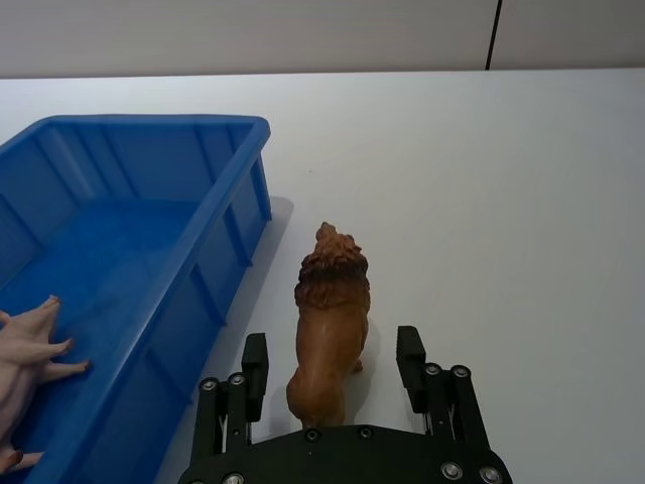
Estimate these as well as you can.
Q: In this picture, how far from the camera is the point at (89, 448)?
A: 12.3 cm
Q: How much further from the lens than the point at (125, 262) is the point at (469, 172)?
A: 5.0 cm
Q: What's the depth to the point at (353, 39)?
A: 47.1 cm
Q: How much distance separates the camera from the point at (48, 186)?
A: 29.1 cm
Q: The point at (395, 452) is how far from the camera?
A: 10.5 cm
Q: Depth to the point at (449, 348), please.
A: 21.2 cm
